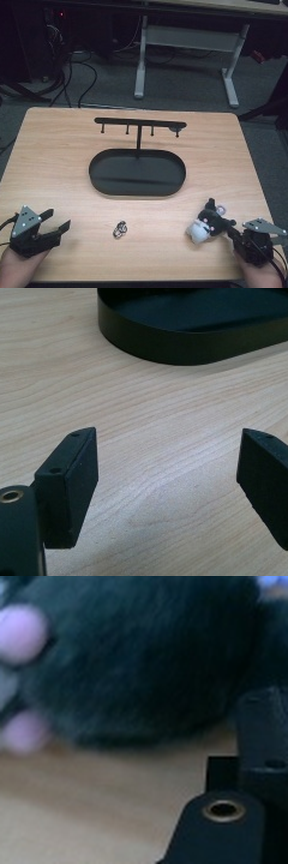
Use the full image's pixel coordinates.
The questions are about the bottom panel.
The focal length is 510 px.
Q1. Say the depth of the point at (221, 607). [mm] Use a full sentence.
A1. In this image, the depth of the point at (221, 607) is roughly 96 millimeters.

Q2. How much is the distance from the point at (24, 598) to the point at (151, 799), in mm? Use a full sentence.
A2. The distance separating the point at (24, 598) and the point at (151, 799) is roughly 54 millimeters.

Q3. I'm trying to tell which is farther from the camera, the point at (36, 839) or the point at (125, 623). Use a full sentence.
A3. Comparing how far the point at (36, 839) and the point at (125, 623) are from the camera, the farther is the point at (36, 839).

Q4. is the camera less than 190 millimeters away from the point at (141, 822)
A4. yep

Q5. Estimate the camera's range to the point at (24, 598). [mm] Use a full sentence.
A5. The range from the camera to the point at (24, 598) is 105 millimeters.

